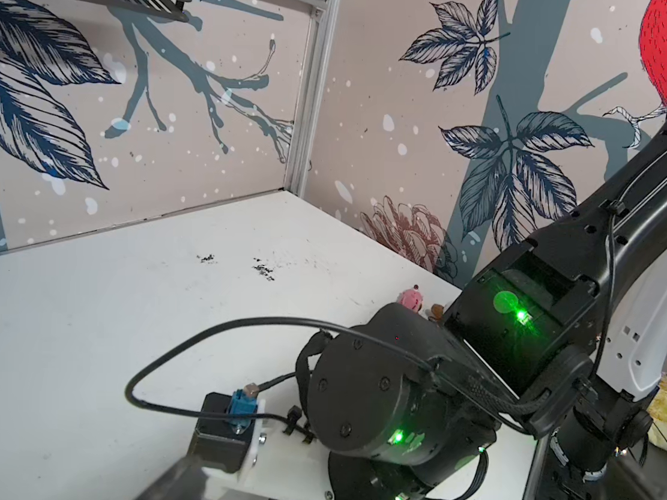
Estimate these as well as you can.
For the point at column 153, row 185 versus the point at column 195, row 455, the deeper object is the point at column 153, row 185.
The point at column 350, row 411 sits 7.7 in from the camera.
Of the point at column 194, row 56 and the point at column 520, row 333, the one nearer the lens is the point at column 520, row 333.
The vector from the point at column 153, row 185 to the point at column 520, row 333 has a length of 29.1 in.
